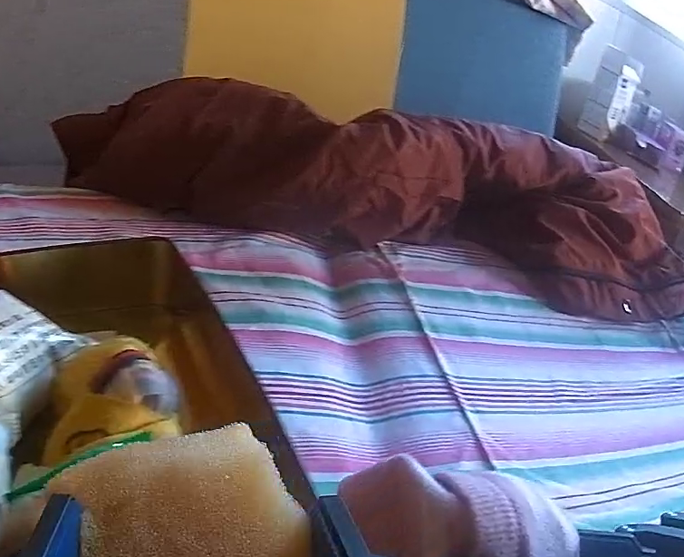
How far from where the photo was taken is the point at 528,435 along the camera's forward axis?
355 millimetres

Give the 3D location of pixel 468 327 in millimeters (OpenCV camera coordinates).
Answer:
(102, 36, 440)

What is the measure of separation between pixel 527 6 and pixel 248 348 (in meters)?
1.04

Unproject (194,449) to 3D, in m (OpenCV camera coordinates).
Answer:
(-0.033, 0.039, 0.120)

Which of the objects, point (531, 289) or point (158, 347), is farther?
point (531, 289)

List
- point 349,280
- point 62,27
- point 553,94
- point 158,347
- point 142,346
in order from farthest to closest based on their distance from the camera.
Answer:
point 553,94 → point 62,27 → point 349,280 → point 158,347 → point 142,346

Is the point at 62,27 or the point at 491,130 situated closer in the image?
the point at 491,130

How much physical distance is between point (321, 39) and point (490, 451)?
83.0 centimetres

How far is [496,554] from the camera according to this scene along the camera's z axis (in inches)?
6.11

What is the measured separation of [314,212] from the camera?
0.45m

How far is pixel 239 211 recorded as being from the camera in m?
0.44

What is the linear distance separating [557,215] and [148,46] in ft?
2.37

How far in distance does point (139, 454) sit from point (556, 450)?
316 mm

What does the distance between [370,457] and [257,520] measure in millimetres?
204

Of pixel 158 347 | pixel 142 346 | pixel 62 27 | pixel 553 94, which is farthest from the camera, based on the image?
pixel 553 94

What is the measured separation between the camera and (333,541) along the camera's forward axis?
96 millimetres

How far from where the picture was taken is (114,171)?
1.526 ft

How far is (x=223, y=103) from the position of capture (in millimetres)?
470

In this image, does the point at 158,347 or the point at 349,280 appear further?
the point at 349,280

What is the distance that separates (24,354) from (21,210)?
25.4 centimetres

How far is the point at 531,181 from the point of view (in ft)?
1.82

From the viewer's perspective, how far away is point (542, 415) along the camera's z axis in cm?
37.8

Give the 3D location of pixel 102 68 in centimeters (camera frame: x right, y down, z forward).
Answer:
(-39.8, -38.3, 87.6)
